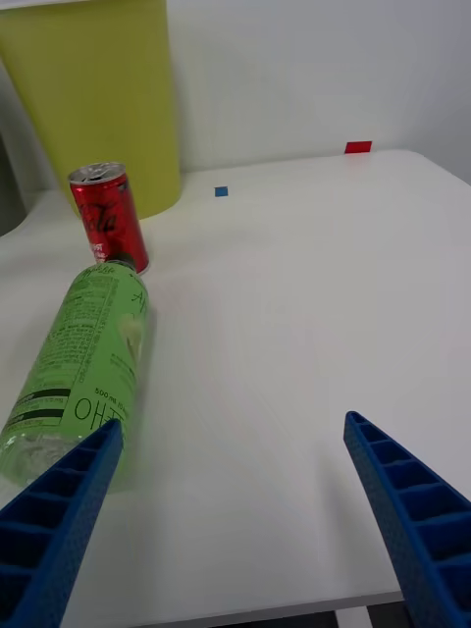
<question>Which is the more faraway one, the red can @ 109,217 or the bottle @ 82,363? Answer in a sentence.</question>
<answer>I think the red can.</answer>
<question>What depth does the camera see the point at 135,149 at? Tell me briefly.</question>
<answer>Depth: 45.6 cm.</answer>
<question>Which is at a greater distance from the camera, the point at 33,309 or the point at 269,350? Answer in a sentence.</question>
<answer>My answer is the point at 33,309.</answer>
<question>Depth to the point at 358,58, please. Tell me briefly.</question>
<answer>56.2 cm, roughly.</answer>
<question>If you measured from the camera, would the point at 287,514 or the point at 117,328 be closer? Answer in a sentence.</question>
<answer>The point at 287,514 is nearer.</answer>
